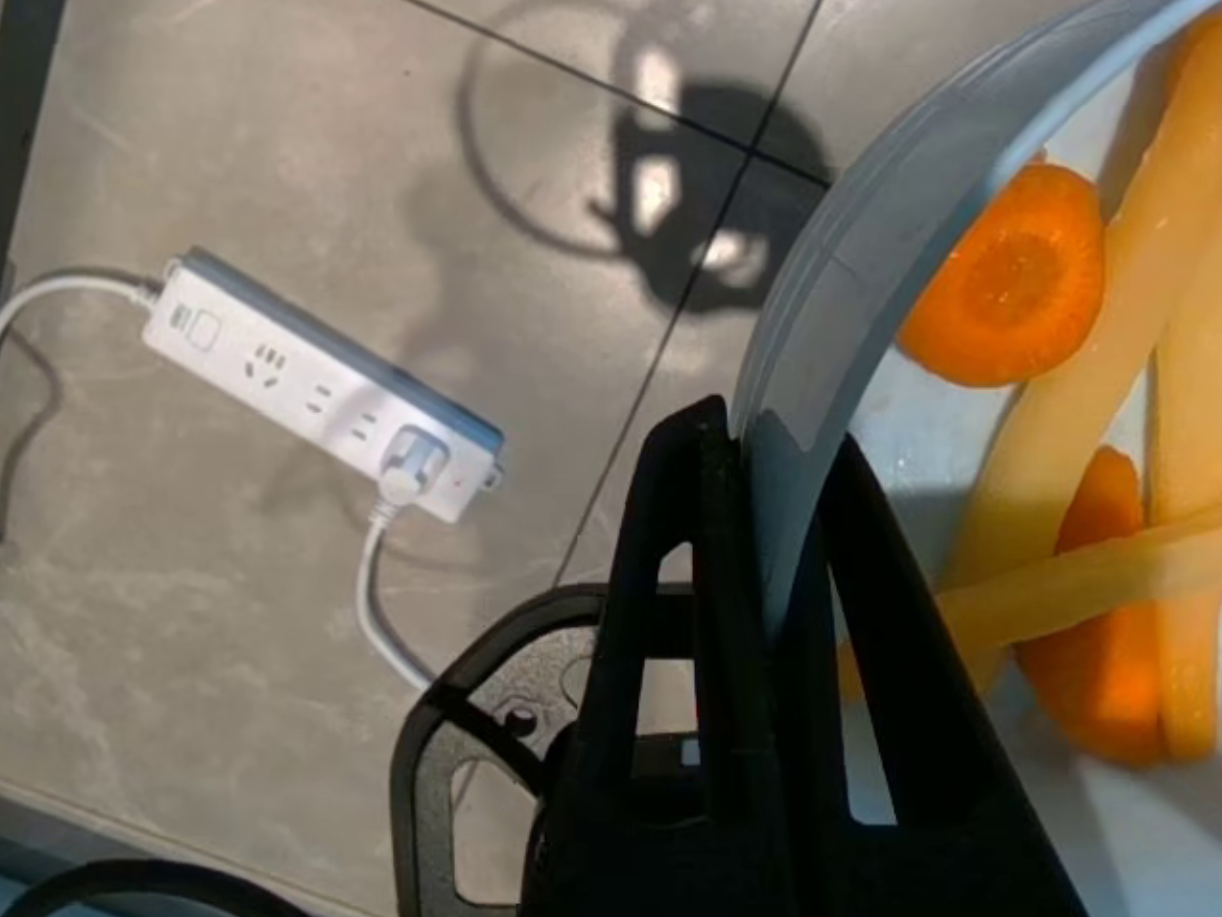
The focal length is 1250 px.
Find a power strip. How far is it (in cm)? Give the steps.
Position in the image: (225, 329)
Edge pixels: (162, 290), (489, 486)
Size in pixels = sqrt((489 - 162)**2 + (486 - 290)**2) = 381 px
Real size ~ 21.6 cm
Depth = focal length * real size / size in pixels = 1250 * 21.6 / 381 = 70.9 cm
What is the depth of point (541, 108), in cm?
68.2
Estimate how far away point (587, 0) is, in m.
0.659
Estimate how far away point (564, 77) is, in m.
0.675
